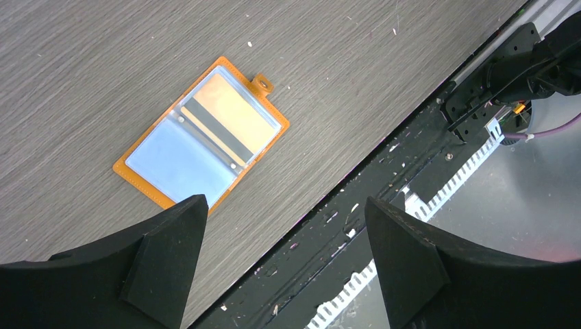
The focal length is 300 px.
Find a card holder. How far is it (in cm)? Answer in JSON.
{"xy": [194, 153], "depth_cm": 30.3}
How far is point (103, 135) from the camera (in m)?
0.28
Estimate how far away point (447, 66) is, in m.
0.40
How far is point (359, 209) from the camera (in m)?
0.38
